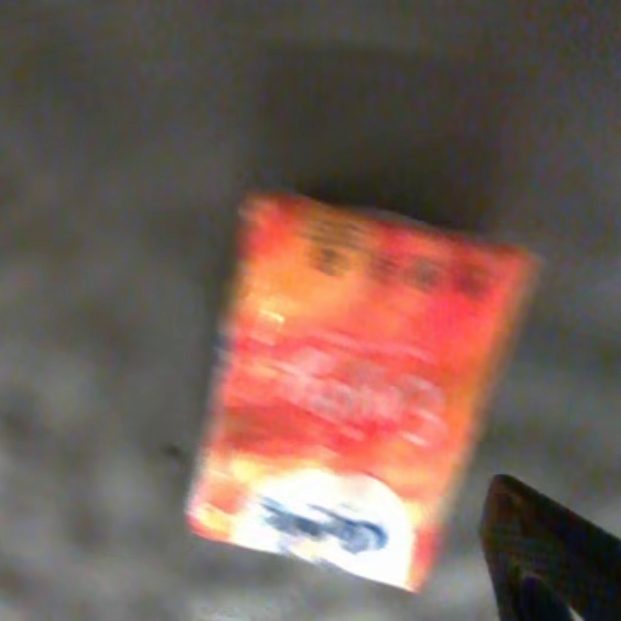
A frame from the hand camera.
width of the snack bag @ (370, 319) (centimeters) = 4.9
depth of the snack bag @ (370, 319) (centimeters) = 10.2
